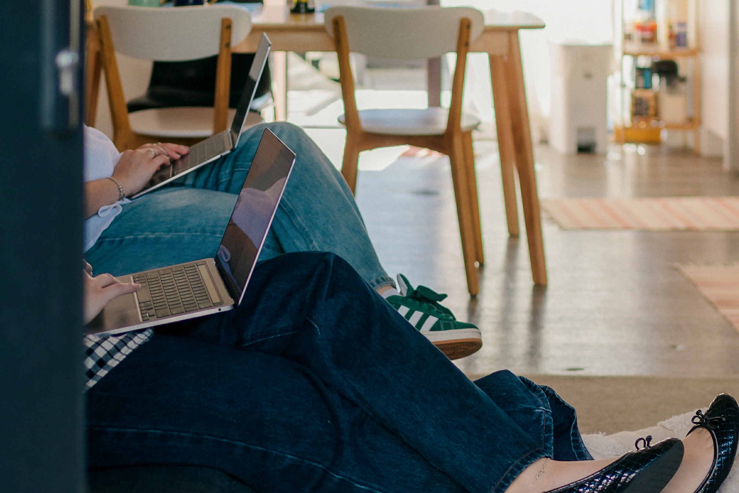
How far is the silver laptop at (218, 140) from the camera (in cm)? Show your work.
Endpoints: (267, 35), (132, 198)
Real size ≈ 37.5 cm
Apparent size = √((267 - 132)² + (198 - 35)²) = 212 px
Focal length ≈ 1460 px
Depth = focal length · real size / apparent size = 1460 · 37.5 / 212 = 258.3 cm
